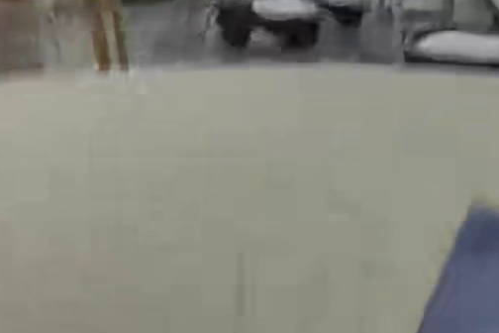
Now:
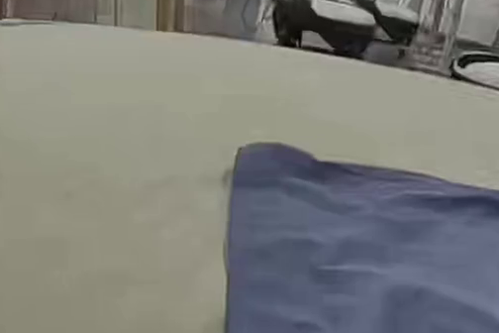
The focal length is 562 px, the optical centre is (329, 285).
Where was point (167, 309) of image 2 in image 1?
out of view
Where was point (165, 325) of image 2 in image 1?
out of view
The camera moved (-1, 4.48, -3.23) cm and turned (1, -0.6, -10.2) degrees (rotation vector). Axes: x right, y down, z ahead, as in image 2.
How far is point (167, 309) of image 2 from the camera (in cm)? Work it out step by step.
Match in image 1: out of view, so can't triangulate
Depth by eye ≈ 26.8 cm
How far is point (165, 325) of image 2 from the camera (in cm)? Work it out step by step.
Match in image 1: out of view, so can't triangulate
Depth by eye ≈ 25.8 cm
